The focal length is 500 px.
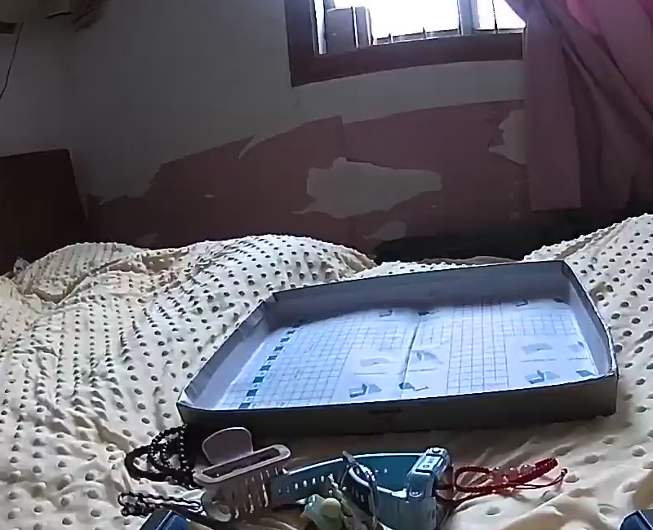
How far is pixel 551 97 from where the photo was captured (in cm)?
113.6

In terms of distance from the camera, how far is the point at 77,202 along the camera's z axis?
64.83 inches

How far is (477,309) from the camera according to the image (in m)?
0.508

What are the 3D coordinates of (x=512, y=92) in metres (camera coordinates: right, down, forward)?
(0.467, -0.479, 1.220)

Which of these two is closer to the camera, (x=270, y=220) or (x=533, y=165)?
(x=533, y=165)

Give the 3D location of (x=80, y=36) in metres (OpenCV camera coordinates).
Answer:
(-0.946, -0.910, 1.608)

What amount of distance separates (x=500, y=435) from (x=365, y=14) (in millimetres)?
1384

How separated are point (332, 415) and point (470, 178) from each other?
1.080 meters

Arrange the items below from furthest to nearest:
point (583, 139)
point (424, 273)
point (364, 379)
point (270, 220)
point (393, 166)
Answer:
1. point (270, 220)
2. point (393, 166)
3. point (583, 139)
4. point (424, 273)
5. point (364, 379)

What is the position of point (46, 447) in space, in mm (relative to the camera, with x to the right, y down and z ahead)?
(-235, 132, 344)

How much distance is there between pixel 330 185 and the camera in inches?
56.45

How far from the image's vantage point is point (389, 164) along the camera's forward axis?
1367 millimetres

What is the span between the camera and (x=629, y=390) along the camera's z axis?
0.314m

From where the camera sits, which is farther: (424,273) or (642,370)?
(424,273)

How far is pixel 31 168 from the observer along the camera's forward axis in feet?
4.809

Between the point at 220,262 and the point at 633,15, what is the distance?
109.7cm

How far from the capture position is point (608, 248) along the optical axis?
57.1 centimetres

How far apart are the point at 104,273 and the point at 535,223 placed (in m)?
1.022

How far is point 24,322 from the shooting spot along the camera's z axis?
776mm

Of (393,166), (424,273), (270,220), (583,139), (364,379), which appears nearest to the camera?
(364,379)

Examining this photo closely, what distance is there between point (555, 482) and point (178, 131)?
1.561 metres

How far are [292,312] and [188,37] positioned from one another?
1.275m

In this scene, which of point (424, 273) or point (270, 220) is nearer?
point (424, 273)
